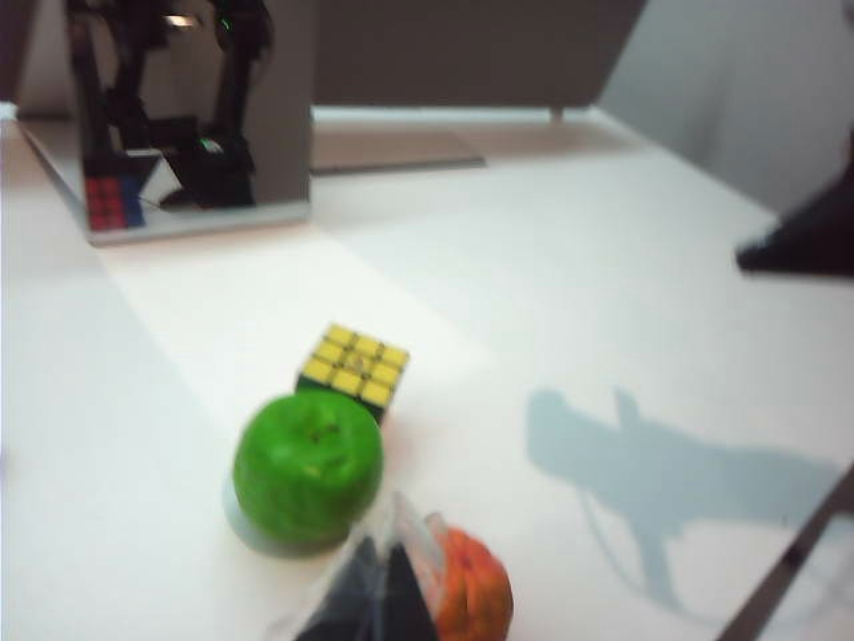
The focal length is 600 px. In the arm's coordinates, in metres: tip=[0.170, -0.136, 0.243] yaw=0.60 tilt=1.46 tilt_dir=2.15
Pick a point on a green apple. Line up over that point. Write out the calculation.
Green apple: pixel (310, 453)
Spot straight below the gripper: below the picture
Offset right in the picture ≈ -0.021 m
Offset up in the picture ≈ 0.151 m
Picture right, in the arm's axes = (cos(yaw), sin(yaw)) = (cos(0.60), sin(0.60)) = (0.825, 0.565)
Picture up, in the arm's axes = (-sin(yaw), cos(yaw)) = (-0.565, 0.825)
Move = offset right · picture right + offset up · picture up = -0.021 · (0.825, 0.565) + 0.151 · (-0.565, 0.825) = (-0.103, 0.113) m
New position = tip + move = (0.170, -0.136) + (-0.103, 0.113) = (0.067, -0.023) m
Distance to move = √((-0.103)² + 0.113²) = 0.153 m
Already lined up (within 0.02 m)? 0.153 ≥ 0.02, so no
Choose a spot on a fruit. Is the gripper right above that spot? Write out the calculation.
Fruit: pixel (475, 613)
Spot straight below the gripper: below the picture
Offset right in the picture ≈ 0.064 m
Offset up in the picture ≈ 0.088 m
Picture right, in the arm's axes = (cos(yaw), sin(yaw)) = (cos(0.60), sin(0.60)) = (0.825, 0.565)
Picture up, in the arm's axes = (-sin(yaw), cos(yaw)) = (-0.565, 0.825)
Move = offset right · picture right + offset up · picture up = 0.064 · (0.825, 0.565) + 0.088 · (-0.565, 0.825) = (0.003, 0.109) m
New position = tip + move = (0.170, -0.136) + (0.003, 0.109) = (0.173, -0.027) m
Distance to move = √(0.003² + 0.109²) = 0.109 m
Lined up (within 0.02 m)? 0.109 ≥ 0.02, so no
